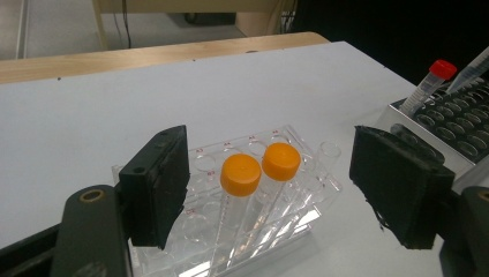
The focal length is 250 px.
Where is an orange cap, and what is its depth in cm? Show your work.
Pixel: (241, 170)
Opposite edges: (237, 195), (244, 154)
Span in pixels = √((244 - 237)² + (195 - 154)²) = 42 px
True span ≈ 2.2 cm
Distance from the camera = focal length · true span / span in pixels = 250 · 2.2 / 42 = 13.1 cm
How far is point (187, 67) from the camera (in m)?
0.413
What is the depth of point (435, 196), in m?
0.068
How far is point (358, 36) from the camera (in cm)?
113.3
